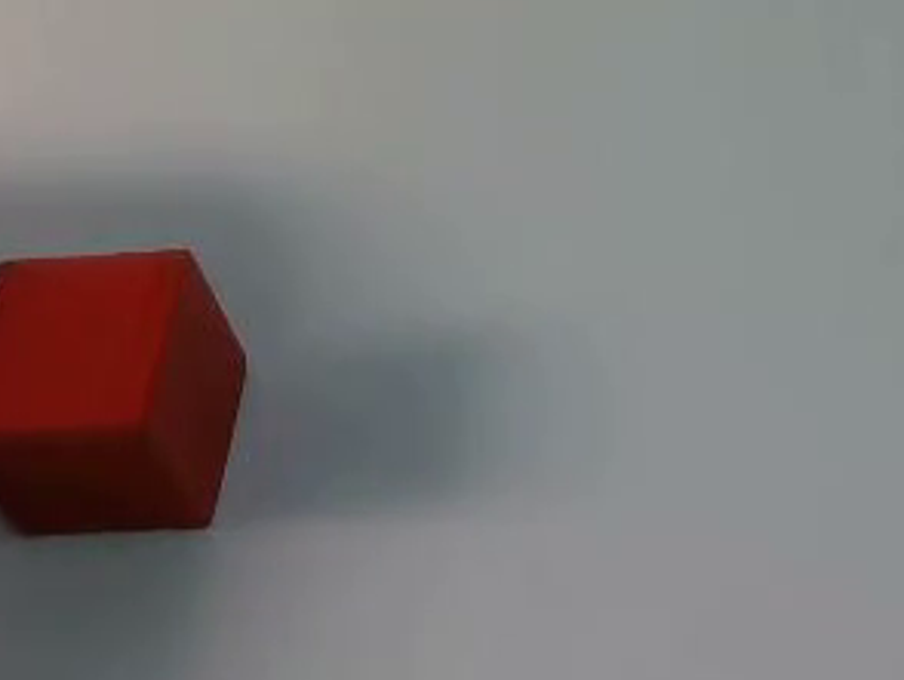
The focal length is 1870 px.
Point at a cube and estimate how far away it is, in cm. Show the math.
Location: (96, 389)
Edges: (96, 256), (96, 530)
Span in the image = 530 - 256 = 274 px
Real span ≈ 6.7 cm
Depth = focal length * real span / span in the image = 1870 * 6.7 / 274 = 45.7 cm
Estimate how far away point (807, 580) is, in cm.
42.7
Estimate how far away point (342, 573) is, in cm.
44.6
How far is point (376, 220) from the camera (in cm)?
51.8
